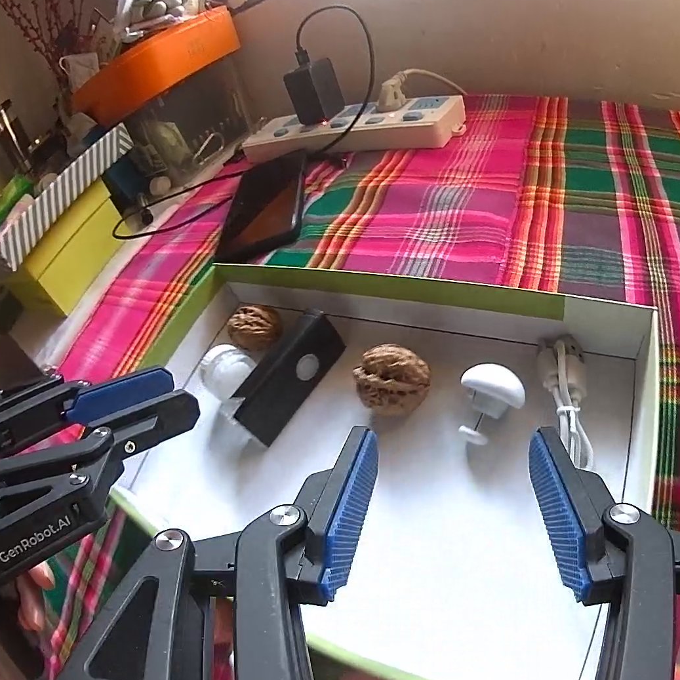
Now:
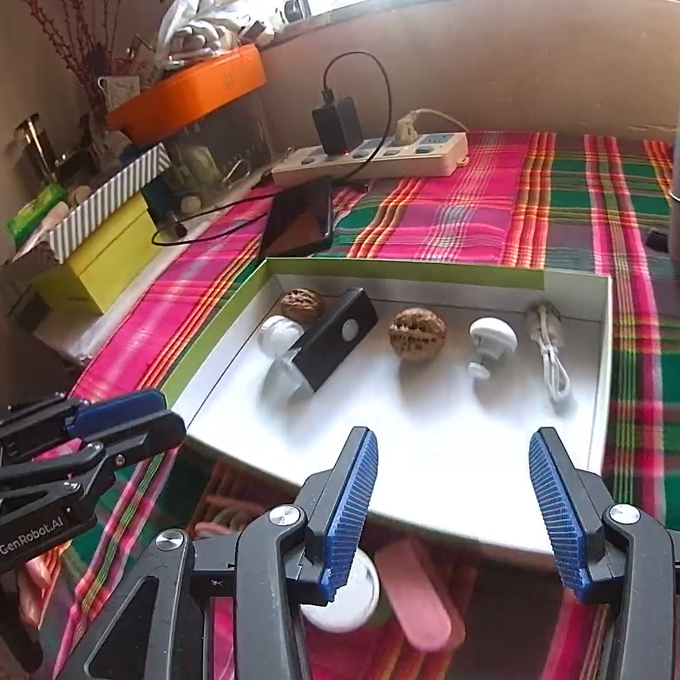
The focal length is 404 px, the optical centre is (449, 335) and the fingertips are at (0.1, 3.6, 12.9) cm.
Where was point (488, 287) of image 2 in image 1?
[489, 312]
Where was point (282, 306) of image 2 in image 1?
[230, 329]
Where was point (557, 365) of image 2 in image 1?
[578, 434]
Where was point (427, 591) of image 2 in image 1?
out of view
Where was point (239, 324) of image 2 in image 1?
[190, 341]
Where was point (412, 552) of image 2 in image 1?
out of view
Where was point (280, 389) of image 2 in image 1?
[230, 439]
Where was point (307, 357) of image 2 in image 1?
[258, 401]
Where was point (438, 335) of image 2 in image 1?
[419, 384]
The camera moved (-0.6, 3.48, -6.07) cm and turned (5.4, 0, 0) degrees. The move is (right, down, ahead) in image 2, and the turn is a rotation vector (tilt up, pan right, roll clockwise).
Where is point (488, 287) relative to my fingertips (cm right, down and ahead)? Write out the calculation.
Same point in image 1: (489, 312)
Lens distortion: small
With the camera's turn undone = (489, 312) rotated by (-5.4, 0, 0) degrees = (489, 350)
Parallax in y = 350 - 287 = 63 px
Pixels from centre = 350 - 335 = 15 px
Depth = (focal length × move down - pixels from centre × move ahead) / parallax = (404 × 3.48 - 15 × (-6.07)) / 63 = (1405.92 - (-91.05)) / 63 = 1496.97 / 63 = 23.8 cm
Right of the camera = (x - centre x) × depth / focal length = (488 - 449) × 23.8 / 404 = 2.3 cm
Down from the camera = (y - centre y) × depth / focal length = (287 - 335) × 23.8 / 404 = -2.8 cm
Offset = (right, down, depth) - fingertips = (2.3, -2.8, 23.8) - (0.1, 3.6, 12.9) = (2.2, -6.4, 10.9) cm
Between the fingers? no
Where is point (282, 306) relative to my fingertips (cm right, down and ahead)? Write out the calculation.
Same point in image 1: (230, 329)
Lens distortion: large, but it has little effect on this depth
With the camera's turn undone = (230, 329) rotated by (-5.4, 0, 0) degrees = (229, 367)
Parallax in y = 367 - 306 = 61 px
Pixels from centre = 367 - 335 = 32 px
Depth = (focal length × move down - pixels from centre × move ahead) / parallax = (404 × 3.48 - 32 × (-6.07)) / 61 = (1405.92 - (-194.24)) / 61 = 1600.16 / 61 = 26.2 cm
Right of the camera ≈ -11.6 cm
Down from the camera ≈ -2.0 cm
Offset = (right, down, depth) - fingertips = (-11.6, -2.0, 26.2) - (0.1, 3.6, 12.9) = (-11.7, -5.6, 13.3) cm
Between the fingers? no
